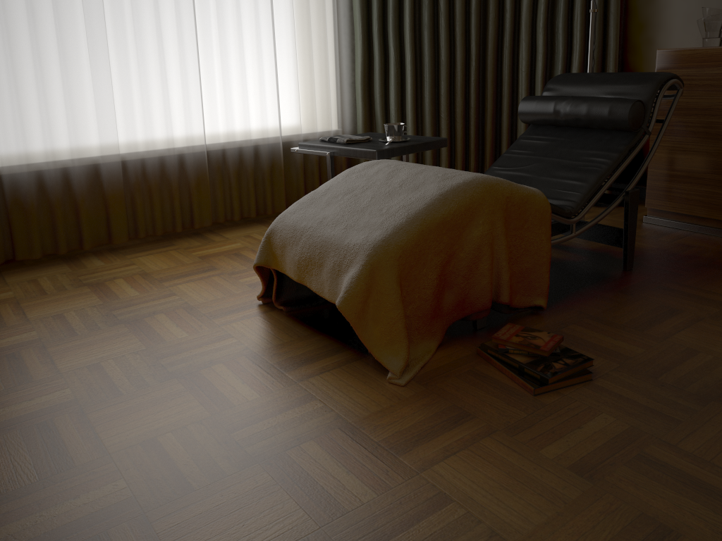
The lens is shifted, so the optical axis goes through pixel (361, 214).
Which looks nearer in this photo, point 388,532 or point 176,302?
point 388,532

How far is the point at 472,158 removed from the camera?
380 centimetres

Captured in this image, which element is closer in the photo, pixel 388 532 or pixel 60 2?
pixel 388 532

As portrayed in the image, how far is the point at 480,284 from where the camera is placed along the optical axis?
6.58 feet

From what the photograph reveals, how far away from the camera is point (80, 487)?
1.36 m

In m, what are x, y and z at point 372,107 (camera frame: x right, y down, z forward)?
(0.07, -0.67, 3.86)

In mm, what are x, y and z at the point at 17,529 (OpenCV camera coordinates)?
(-685, 629, 1243)

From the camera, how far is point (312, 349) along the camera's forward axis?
6.49 ft

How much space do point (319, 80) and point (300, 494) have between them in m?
2.79

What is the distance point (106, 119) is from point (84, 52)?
0.32 metres

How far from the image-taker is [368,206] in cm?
201

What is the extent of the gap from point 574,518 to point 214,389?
1.00 m

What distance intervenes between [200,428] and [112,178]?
6.06ft

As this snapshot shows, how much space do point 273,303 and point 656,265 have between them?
63.8 inches

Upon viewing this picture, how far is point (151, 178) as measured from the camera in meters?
3.19

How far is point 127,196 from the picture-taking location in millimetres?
3178

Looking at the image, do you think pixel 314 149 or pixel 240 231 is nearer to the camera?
pixel 314 149

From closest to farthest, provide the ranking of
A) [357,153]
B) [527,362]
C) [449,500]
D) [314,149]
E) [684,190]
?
1. [449,500]
2. [527,362]
3. [357,153]
4. [314,149]
5. [684,190]

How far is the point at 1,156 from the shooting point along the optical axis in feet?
9.15

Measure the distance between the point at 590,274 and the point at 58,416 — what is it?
200 centimetres

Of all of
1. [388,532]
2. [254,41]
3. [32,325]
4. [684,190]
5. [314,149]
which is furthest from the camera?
[254,41]

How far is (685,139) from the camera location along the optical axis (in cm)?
307

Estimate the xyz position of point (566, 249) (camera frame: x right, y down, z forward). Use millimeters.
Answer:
(963, 162, 2917)
